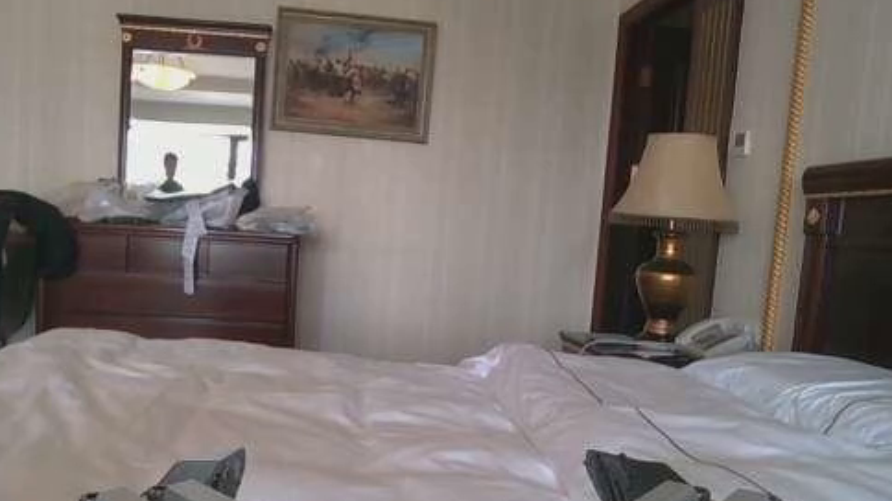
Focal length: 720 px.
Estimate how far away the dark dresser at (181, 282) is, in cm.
325.9
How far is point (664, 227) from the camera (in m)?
2.544
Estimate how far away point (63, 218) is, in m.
3.193
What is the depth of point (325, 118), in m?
3.719
